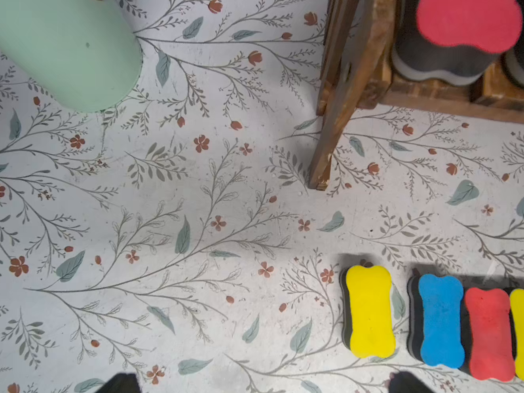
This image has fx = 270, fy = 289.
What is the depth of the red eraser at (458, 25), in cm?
9.5
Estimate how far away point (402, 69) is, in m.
0.115
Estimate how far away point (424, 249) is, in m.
0.252
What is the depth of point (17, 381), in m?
0.240
